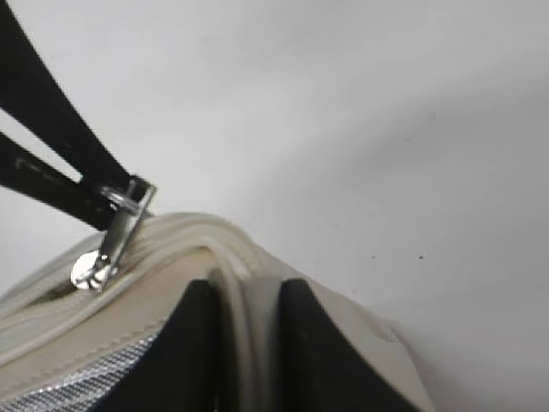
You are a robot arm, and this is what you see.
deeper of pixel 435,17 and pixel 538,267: pixel 435,17
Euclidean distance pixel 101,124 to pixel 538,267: 253 millimetres
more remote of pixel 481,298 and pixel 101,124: pixel 101,124
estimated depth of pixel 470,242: 239 millimetres
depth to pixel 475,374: 224 millimetres
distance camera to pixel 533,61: 252 millimetres
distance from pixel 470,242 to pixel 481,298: 24 millimetres
